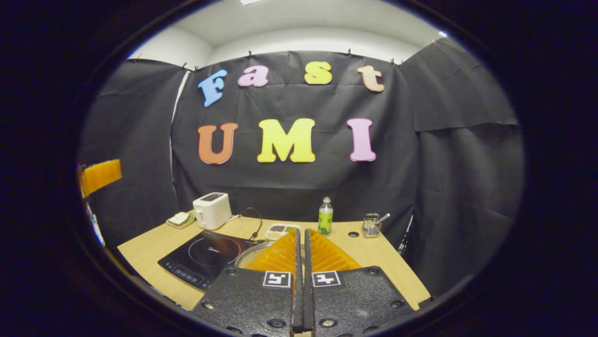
Please verify whether the lens is less than 0.2m from the table at (374, 257). Answer: nope
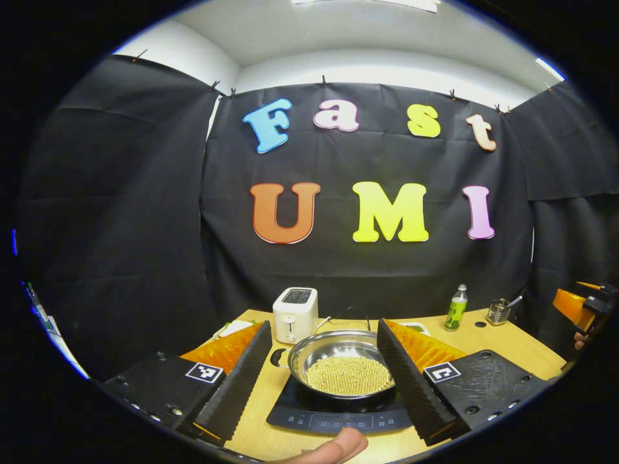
Please verify whether the lens is less than 0.3m from the white toaster at (295, 313). Answer: nope
